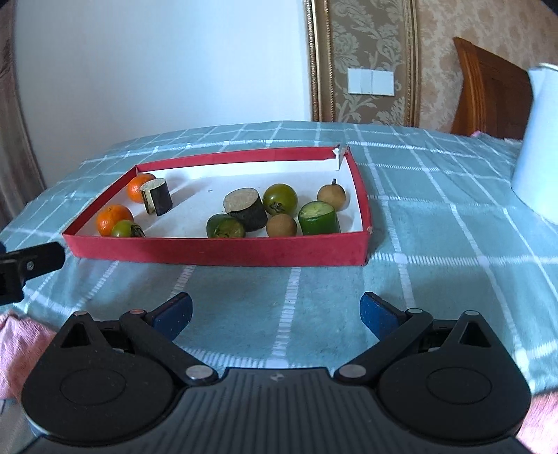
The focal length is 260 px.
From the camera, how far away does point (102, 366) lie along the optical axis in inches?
1.93

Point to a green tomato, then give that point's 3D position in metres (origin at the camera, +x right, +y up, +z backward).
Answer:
(126,229), at (-0.141, 0.003, -0.216)

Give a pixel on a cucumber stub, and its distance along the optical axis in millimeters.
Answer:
(319, 218), 207 millimeters

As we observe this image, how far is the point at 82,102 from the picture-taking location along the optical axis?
2.332ft

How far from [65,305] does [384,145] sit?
53.1cm

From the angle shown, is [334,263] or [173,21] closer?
[334,263]

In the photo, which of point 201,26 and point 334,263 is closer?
point 334,263

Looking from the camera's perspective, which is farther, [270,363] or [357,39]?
[357,39]

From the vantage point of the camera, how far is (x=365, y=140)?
1.519 feet

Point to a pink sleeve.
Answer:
(21,349)

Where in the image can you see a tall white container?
(539, 147)

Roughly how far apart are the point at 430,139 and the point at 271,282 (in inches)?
19.79

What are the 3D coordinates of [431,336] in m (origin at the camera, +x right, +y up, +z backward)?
(0.055, -0.037, -0.076)

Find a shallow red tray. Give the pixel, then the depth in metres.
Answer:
[216, 250], 0.198 metres

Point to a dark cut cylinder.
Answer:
[159,196]

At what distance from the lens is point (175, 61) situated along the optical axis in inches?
27.64

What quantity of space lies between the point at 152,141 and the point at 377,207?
599 millimetres

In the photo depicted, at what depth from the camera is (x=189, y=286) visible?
0.197 metres

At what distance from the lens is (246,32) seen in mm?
675

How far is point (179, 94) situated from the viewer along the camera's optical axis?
77.2cm

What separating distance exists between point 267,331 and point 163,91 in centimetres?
90.6

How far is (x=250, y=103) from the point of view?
0.822 m

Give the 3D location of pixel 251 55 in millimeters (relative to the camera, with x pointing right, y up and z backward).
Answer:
(-83, 590, -725)
